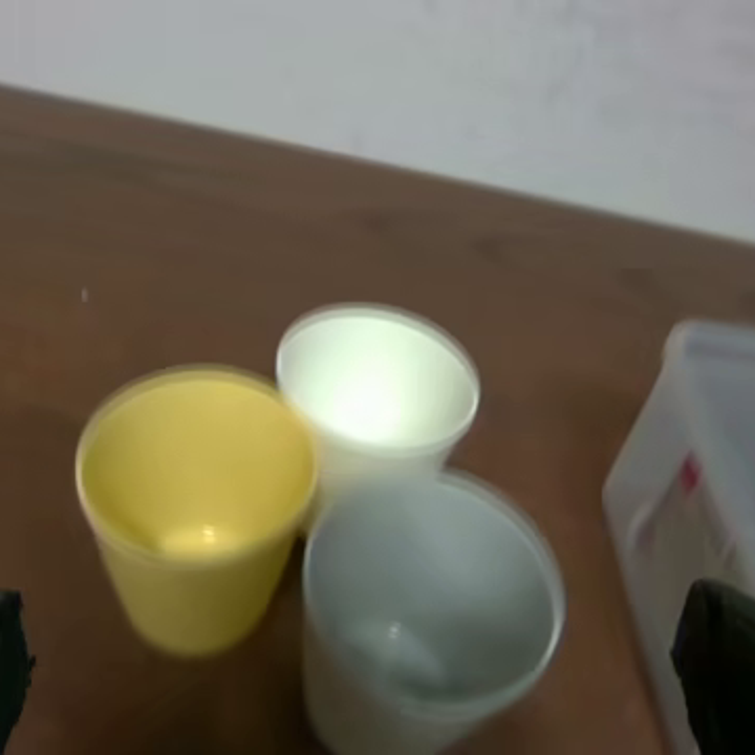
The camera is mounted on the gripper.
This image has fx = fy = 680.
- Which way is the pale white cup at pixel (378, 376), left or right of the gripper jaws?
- right
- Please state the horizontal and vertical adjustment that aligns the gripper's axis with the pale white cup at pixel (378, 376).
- right: 0.018 meters, down: 0.059 meters
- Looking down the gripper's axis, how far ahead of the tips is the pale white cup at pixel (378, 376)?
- 0.199 meters
